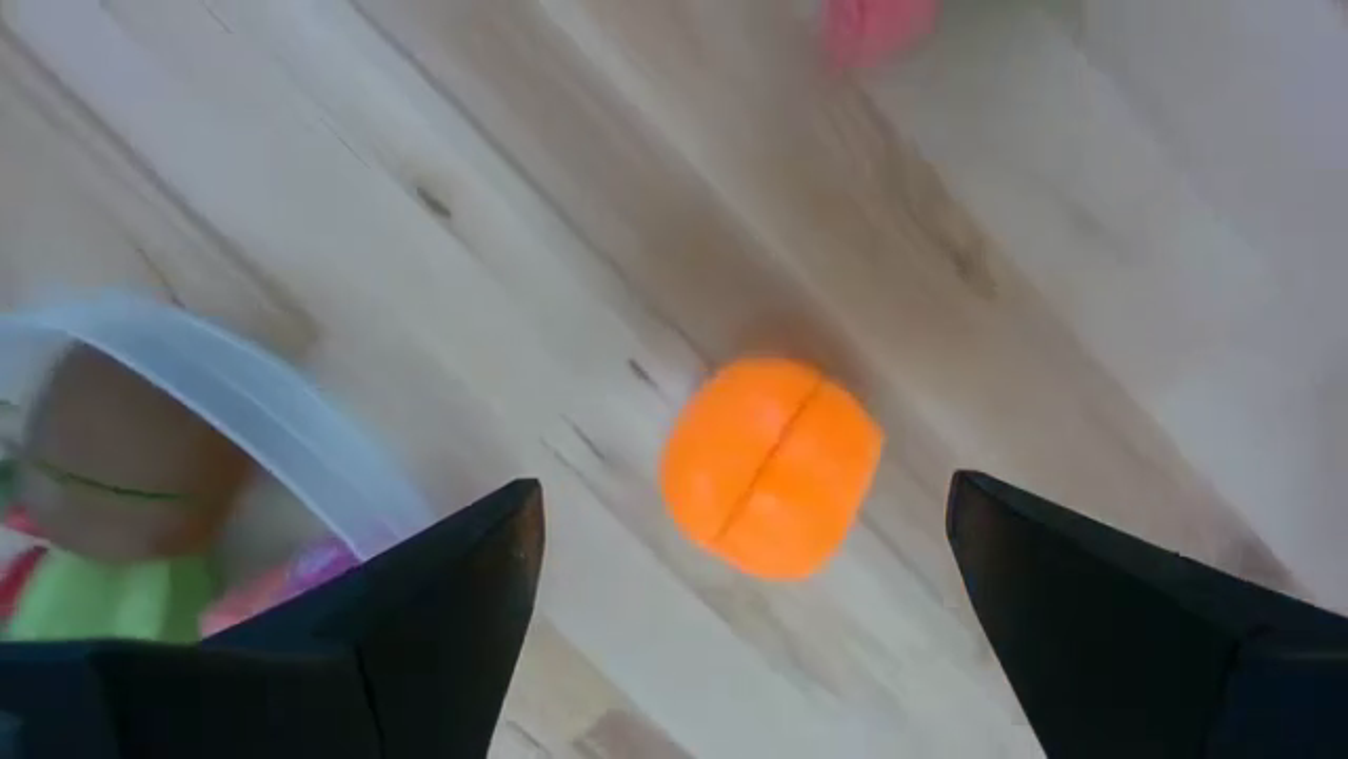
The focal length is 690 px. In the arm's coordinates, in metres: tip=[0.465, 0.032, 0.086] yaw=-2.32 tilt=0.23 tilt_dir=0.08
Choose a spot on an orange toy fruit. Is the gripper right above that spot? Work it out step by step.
Orange toy fruit: pixel (771, 462)
Going straight down, the gripper lands at: (760, 436)
Error right in the picture ≈ 0.003 m
Error up in the picture ≈ -0.005 m
Picture right, in the arm's axes = (cos(yaw), sin(yaw)) = (cos(-2.32), sin(-2.32)) = (-0.681, -0.732)
Picture up, in the arm's axes = (-sin(yaw), cos(yaw)) = (0.732, -0.681)
Move = error right * picture right + error up * picture up = 0.003 * (-0.681, -0.732) + (-0.005) * (0.732, -0.681) = (-0.006, 0.001) m
Goal = tip + move = (0.465, 0.032) + (-0.006, 0.001) = (0.459, 0.033) m
Length of the move = sqrt((-0.006)^2 + 0.001^2) = 0.006 m
Lined up (within 0.02 m)? 0.006 < 0.02, so yes
